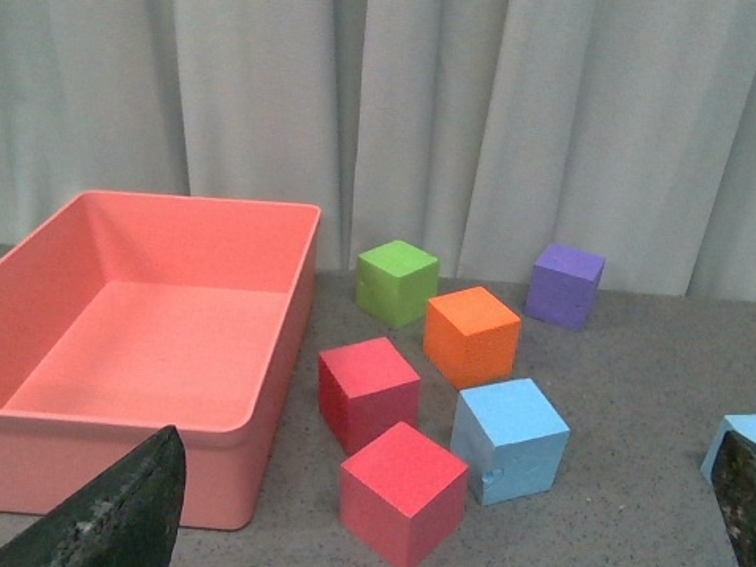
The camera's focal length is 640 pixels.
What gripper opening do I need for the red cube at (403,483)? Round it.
8 cm

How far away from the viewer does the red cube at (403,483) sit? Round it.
39 cm

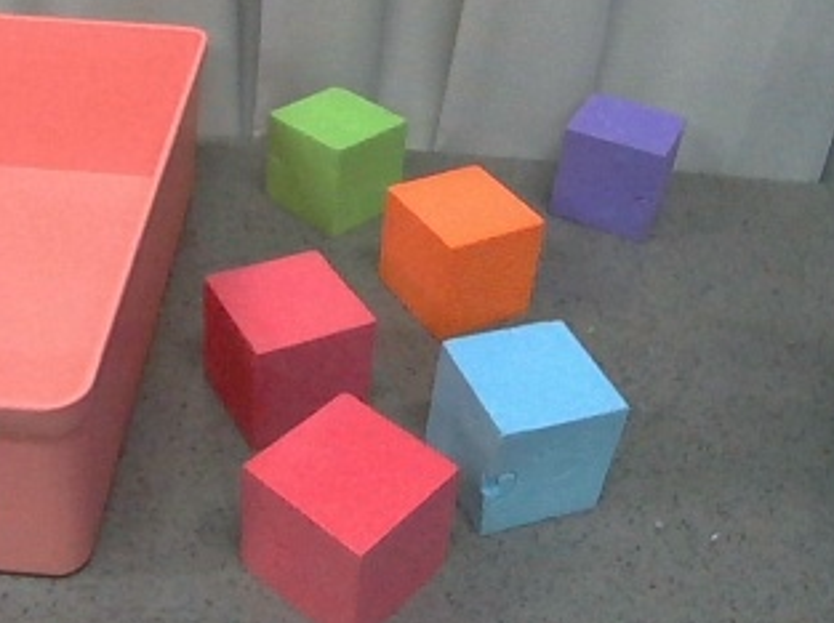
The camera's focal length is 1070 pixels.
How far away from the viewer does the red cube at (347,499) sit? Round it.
38 cm

